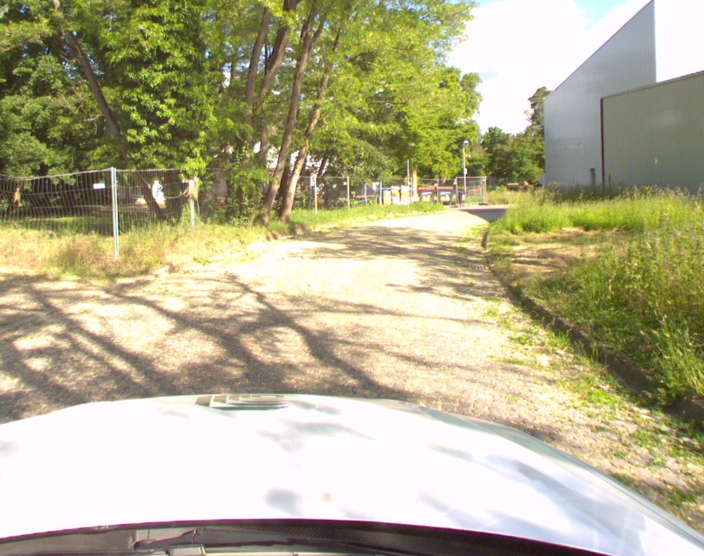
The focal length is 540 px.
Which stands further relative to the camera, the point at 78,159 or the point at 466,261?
the point at 78,159

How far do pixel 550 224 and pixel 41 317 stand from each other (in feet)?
46.4

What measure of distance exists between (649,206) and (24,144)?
26411 millimetres

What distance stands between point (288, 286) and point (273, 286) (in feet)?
0.75

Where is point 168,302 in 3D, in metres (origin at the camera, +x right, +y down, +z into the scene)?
(-2.56, 0.36, 7.30)

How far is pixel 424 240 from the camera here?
52.8 feet

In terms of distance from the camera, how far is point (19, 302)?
716 centimetres

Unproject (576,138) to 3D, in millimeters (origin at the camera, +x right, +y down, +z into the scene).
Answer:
(25703, -16845, 70483)

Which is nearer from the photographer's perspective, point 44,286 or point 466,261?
point 44,286

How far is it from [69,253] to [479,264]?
334 inches

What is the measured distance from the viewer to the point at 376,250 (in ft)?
44.5

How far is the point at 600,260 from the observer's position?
7.59 metres

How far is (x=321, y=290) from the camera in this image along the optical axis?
8.32 m

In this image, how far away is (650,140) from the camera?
23.6m

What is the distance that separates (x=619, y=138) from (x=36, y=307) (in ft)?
89.3

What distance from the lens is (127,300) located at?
24.2ft

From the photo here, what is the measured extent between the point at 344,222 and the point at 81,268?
47.9ft

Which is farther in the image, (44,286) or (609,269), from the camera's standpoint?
(44,286)

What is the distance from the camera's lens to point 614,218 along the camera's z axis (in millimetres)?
16542

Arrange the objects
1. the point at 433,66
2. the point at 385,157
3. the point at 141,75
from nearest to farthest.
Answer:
the point at 141,75 < the point at 433,66 < the point at 385,157

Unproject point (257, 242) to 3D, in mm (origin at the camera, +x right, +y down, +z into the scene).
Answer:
(-2814, -997, 15551)

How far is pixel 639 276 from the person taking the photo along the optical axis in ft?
21.6

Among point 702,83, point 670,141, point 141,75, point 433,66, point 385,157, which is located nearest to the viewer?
point 141,75
